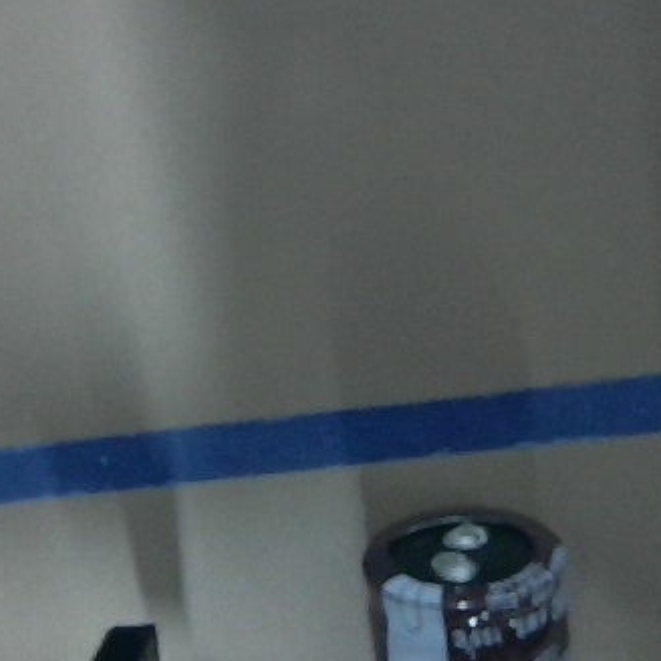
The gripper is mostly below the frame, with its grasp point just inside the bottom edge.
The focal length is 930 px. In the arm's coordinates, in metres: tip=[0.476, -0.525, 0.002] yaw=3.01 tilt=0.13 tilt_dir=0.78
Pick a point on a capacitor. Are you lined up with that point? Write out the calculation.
Capacitor: pixel (476, 659)
Where the gripper would land: (436, 642)
Error right in the image ≈ 0.006 m
Error up in the image ≈ 0.000 m
Image right, in the arm's axes = (cos(yaw), sin(yaw)) = (cos(3.01), sin(3.01)) = (-0.991, 0.131)
Image up, in the arm's axes = (-sin(yaw), cos(yaw)) = (-0.131, -0.991)
Move = error right × image right + error up × image up = 0.006 × (-0.991, 0.131) + 0.000 × (-0.131, -0.991) = (-0.006, 0.001) m
Target = tip + move = (0.476, -0.525) + (-0.006, 0.001) = (0.470, -0.524) m
Length of the move = √((-0.006)² + 0.001²) = 0.006 m
Lined up (within 0.02 m)? 0.006 < 0.02, so yes
